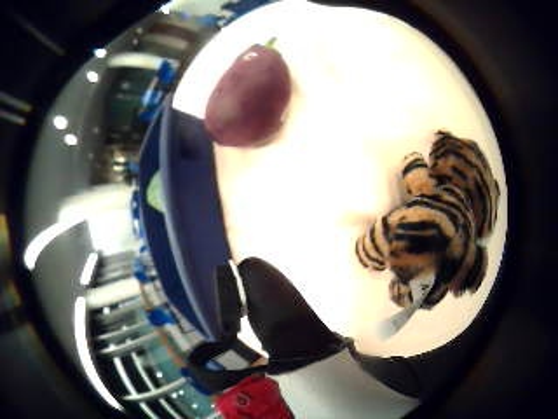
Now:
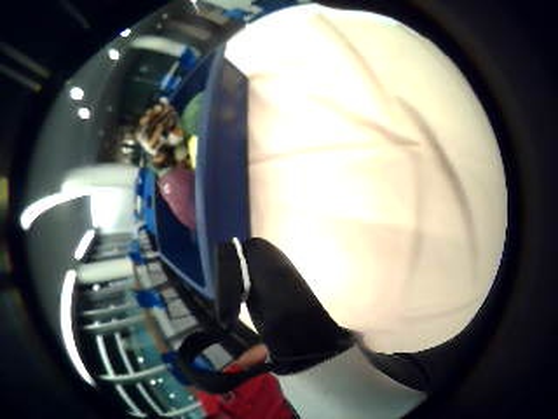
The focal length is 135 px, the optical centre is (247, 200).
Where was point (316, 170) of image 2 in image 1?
[287, 251]
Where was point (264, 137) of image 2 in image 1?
[237, 208]
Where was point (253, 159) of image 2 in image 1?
[230, 229]
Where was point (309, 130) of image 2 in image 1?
[280, 209]
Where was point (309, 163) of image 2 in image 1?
[281, 243]
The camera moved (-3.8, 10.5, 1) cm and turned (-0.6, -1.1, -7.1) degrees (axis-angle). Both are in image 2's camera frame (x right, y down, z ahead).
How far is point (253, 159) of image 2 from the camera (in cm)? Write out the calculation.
Same point in image 1: (230, 229)
Lens distortion: small
Without the rotation = (230, 229) rotated by (0.6, 1.1, 7.1) degrees = (229, 225)
Disparity in y = 225 - 159 = 66 px
Pixels from centre = 225 - 200 = 25 px
Depth = (focal length × move down - pixels from centre × move ahead) / disparity = (135 × 10.5 - 25 × 1) / 66 = (1417.5 - 25) / 66 = 1392.5 / 66 = 21.1 cm
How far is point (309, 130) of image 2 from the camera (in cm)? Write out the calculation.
Same point in image 1: (280, 209)
Lens distortion: too large to triangulate
Estimated depth ≈ 15.3 cm
